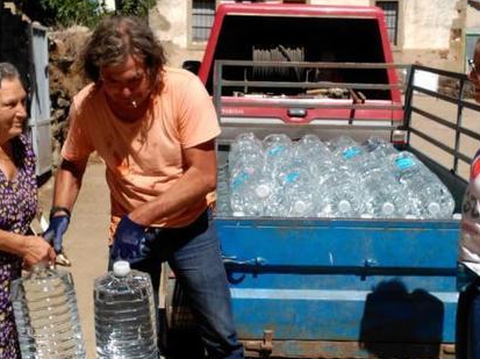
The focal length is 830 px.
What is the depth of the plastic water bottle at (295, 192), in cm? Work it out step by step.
Edges: (293, 167), (293, 218)
Physical span ≈ 26.0 cm
Apparent span = 218 - 167 = 51 px
Distance = focal length * physical span / apparent span = 830 * 26.0 / 51 = 423.1 cm
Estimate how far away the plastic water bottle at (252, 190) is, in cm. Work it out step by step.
Edges: (247, 169), (247, 216)
Physical span ≈ 24.5 cm
Apparent span = 216 - 169 = 47 px
Distance = focal length * physical span / apparent span = 830 * 24.5 / 47 = 432.7 cm
